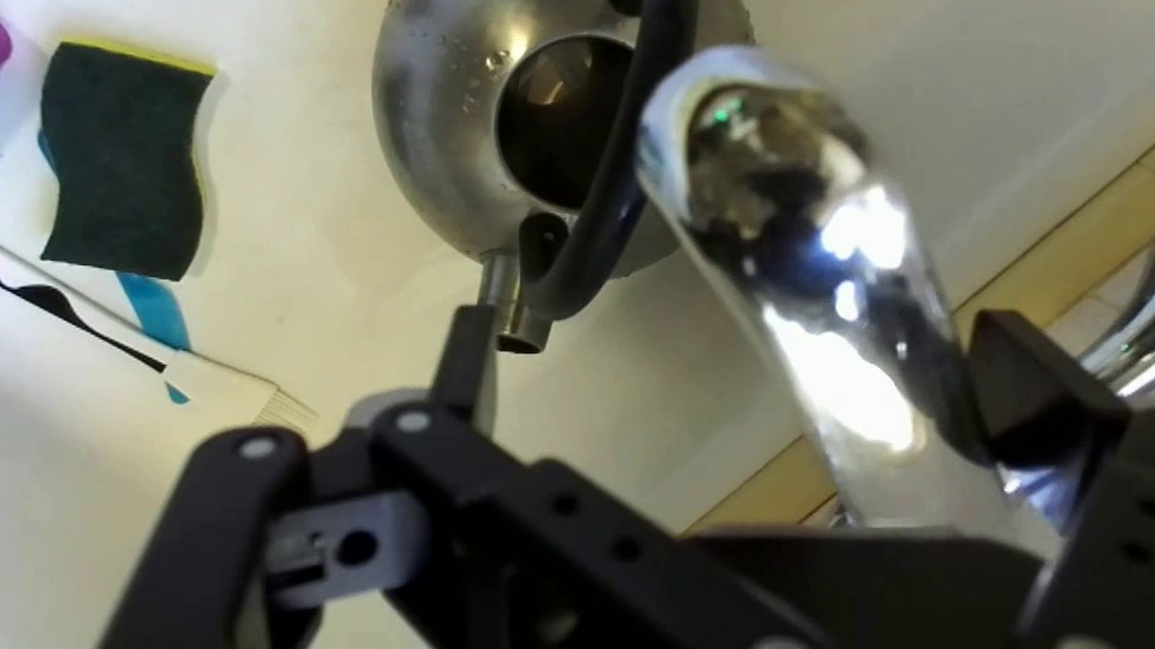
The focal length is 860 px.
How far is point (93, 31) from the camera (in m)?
0.44
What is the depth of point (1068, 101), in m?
0.49
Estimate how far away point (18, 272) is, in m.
0.47
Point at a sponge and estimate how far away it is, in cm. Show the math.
Position in the image: (122, 159)
Edges: (121, 272), (133, 53)
Span in pixels = sqrt((133 - 121)^2 + (272 - 53)^2) = 219 px
Real span: about 11.5 cm
Depth = focal length * real span / span in pixels = 860 * 11.5 / 219 = 45.2 cm
